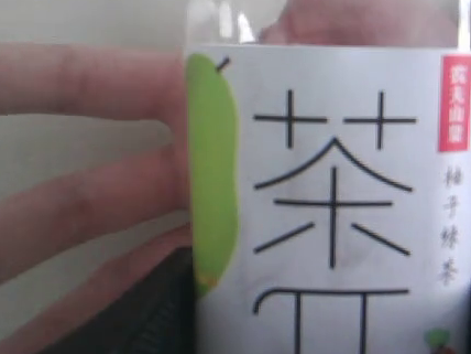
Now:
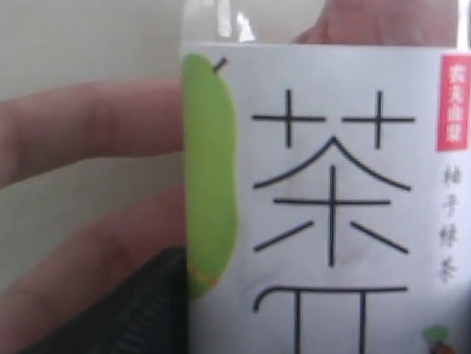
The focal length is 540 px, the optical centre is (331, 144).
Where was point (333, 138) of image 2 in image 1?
moved
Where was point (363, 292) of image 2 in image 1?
moved
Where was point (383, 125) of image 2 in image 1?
moved
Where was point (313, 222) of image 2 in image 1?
moved
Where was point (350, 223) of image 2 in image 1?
moved
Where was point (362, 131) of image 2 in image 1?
moved
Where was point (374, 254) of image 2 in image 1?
moved
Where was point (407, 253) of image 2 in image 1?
moved
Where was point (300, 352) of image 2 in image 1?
moved
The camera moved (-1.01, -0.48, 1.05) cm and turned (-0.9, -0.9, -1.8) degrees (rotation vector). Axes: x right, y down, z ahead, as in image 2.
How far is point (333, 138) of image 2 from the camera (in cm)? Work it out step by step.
Match in image 1: it moved, so can't triangulate
Depth ≈ 9.0 cm
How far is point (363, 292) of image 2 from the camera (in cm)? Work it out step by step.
Match in image 1: it moved, so can't triangulate
Depth ≈ 9.3 cm
